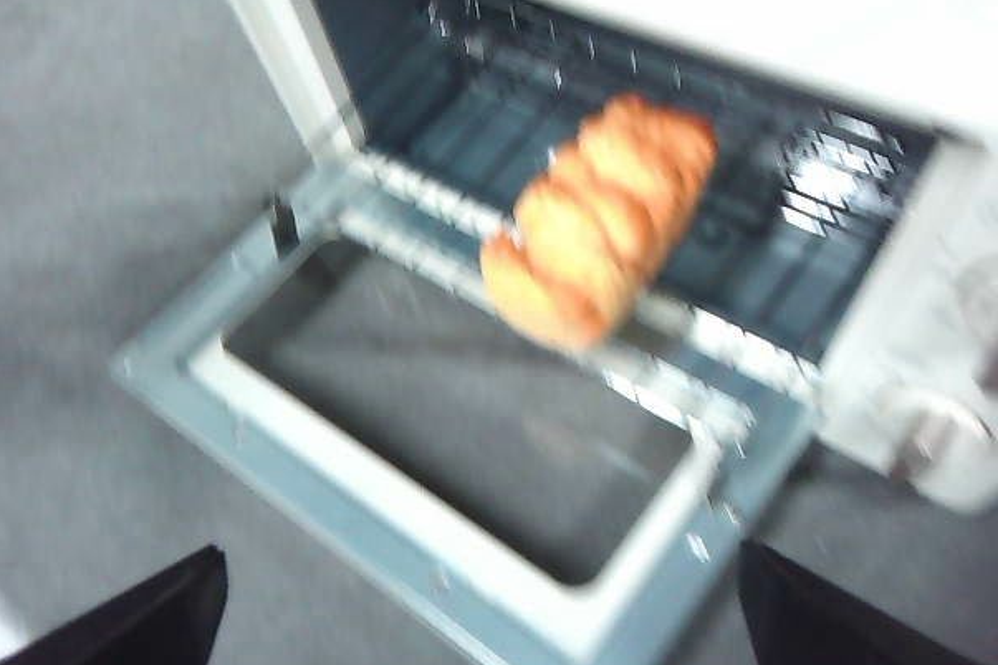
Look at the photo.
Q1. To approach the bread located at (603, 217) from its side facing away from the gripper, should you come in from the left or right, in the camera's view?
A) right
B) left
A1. A

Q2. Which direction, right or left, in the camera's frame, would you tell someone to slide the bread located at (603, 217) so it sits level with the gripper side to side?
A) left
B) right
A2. A

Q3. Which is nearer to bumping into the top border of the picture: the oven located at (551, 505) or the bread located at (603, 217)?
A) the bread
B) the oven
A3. A

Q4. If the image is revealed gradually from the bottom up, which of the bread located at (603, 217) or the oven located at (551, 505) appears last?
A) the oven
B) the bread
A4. B

